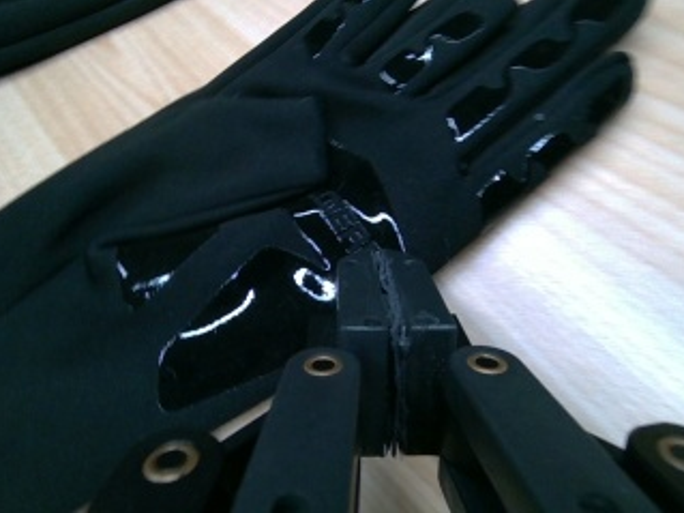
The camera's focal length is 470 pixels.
How far is pixel x=655, y=170 from where the picture was taken? Use centimeters. Roughly 12.1 cm.
Please report the distance between the lens and pixel x=326, y=99. Use centimeters. I'd say 13.3 cm.
Would you say pixel x=170, y=147 lies more than 20 cm from where the camera is? Nope.
Find the distance between pixel x=333, y=95 and the camera. Use centimeters. It's about 13.3 cm away.
the depth at pixel x=580, y=262? Use centimeters. The camera is 11.4 cm from pixel x=580, y=262.
Estimate how far from the lens pixel x=316, y=316 is. Use centimeters. Roughly 10.4 cm.
From where this photo was taken, how far away is pixel x=256, y=387? Use centimeters. Approximately 10.3 cm.
Compute the norm of the vector from pixel x=655, y=170 to pixel x=326, y=99. Use centimeters. About 8.9 cm, straight-line.
